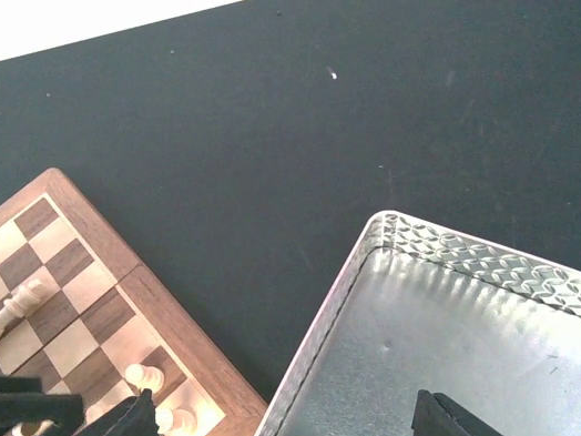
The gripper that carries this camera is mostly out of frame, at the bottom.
The fingertips lie closer to one of the pawn at pixel (142,376) and the board at pixel (108,316): the pawn.
